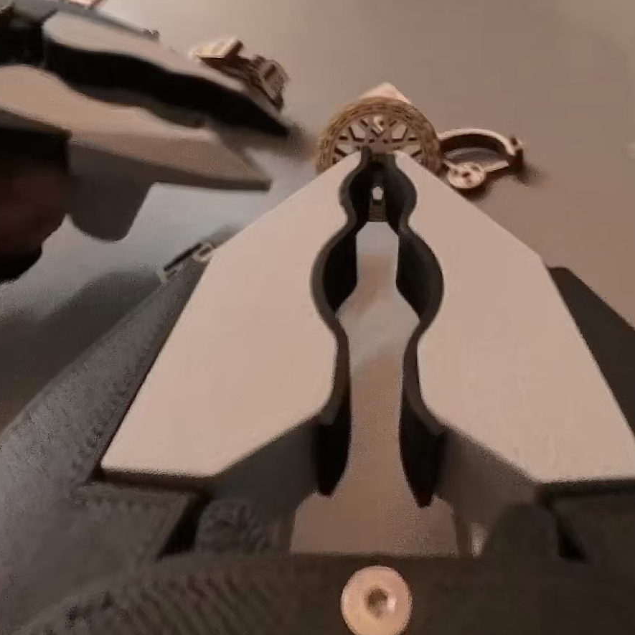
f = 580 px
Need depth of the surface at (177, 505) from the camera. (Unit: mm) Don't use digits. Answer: Sixty-eight millimetres
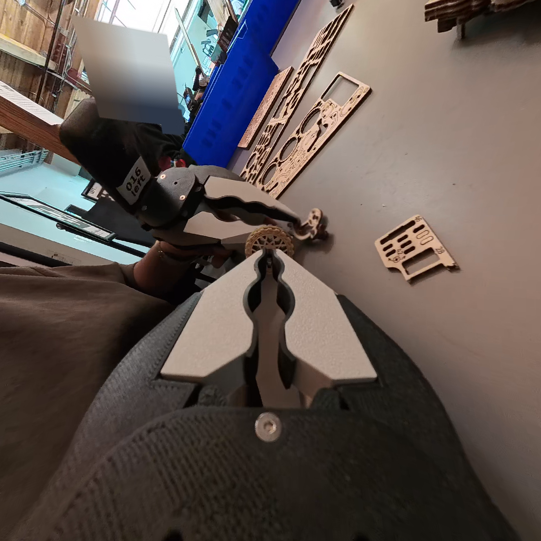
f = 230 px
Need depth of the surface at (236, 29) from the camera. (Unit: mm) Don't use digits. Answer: Seven hundred eighty-seven millimetres
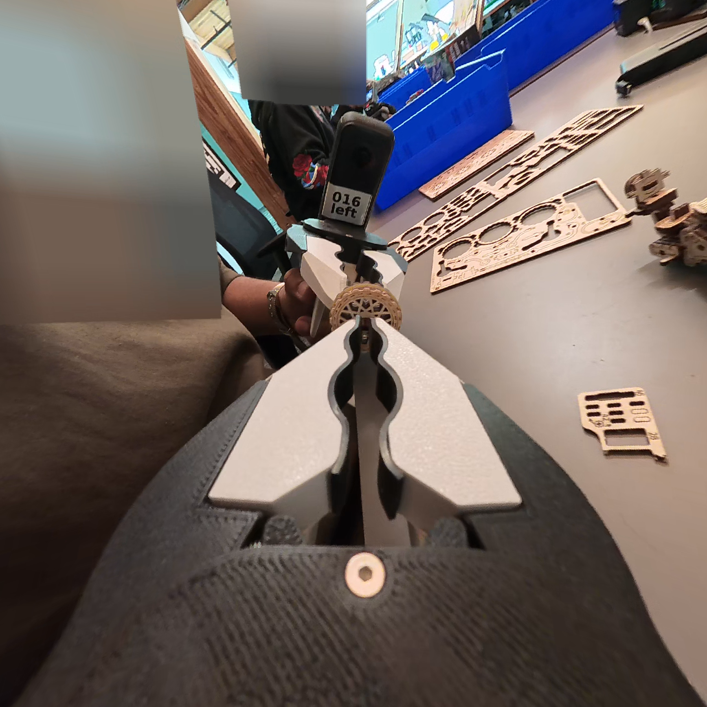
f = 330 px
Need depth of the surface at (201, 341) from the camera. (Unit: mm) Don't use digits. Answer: Two hundred sixty-four millimetres
